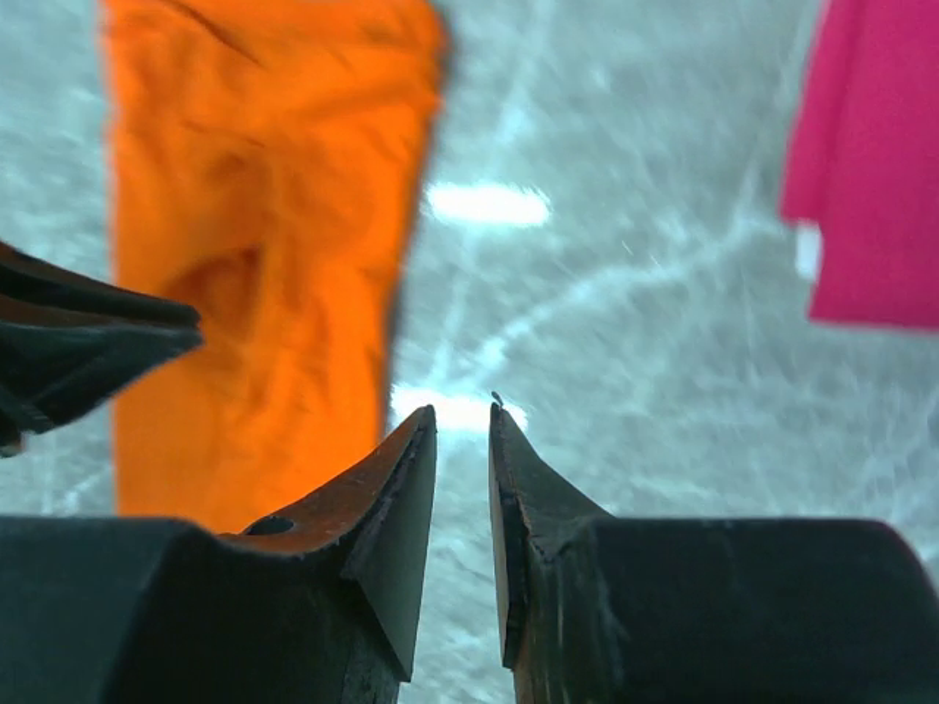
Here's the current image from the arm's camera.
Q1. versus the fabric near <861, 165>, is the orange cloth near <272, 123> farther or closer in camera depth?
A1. farther

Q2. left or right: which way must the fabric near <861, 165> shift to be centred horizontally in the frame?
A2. left

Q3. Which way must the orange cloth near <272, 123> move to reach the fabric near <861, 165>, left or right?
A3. right

